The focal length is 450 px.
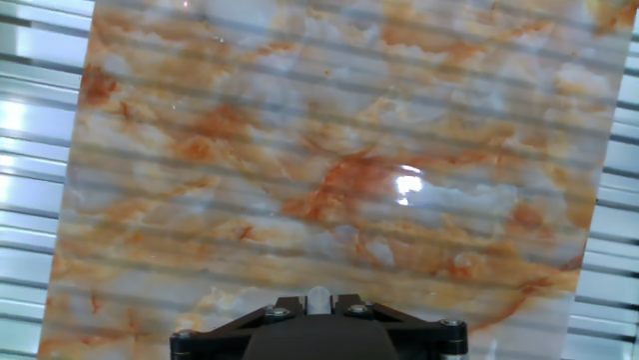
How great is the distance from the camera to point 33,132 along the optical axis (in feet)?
1.616

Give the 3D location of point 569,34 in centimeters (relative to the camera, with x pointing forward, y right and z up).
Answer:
(53.3, 29.0, 17.9)

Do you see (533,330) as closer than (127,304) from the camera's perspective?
No

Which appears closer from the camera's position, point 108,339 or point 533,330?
point 108,339

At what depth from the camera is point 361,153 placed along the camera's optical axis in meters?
0.522

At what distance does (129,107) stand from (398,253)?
0.347 m

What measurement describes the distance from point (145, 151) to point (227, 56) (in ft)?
0.457

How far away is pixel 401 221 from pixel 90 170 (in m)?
0.355

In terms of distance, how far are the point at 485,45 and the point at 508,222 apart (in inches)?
8.25

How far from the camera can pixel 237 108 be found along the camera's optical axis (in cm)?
50.8

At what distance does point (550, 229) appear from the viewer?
1.790 feet

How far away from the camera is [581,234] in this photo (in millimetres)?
549

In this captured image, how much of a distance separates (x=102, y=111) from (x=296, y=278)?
28.4 centimetres

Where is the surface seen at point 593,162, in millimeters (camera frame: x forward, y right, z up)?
(545, 325, 29)

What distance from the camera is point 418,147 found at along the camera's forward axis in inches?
20.74

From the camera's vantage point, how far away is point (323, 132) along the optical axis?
0.517 meters

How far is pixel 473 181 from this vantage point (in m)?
0.534

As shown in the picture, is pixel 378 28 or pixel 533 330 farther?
pixel 533 330

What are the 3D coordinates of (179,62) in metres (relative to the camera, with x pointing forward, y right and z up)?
(0.500, -0.159, 0.137)

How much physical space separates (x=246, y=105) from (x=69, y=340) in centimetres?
33.0

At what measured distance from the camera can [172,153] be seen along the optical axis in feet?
1.657
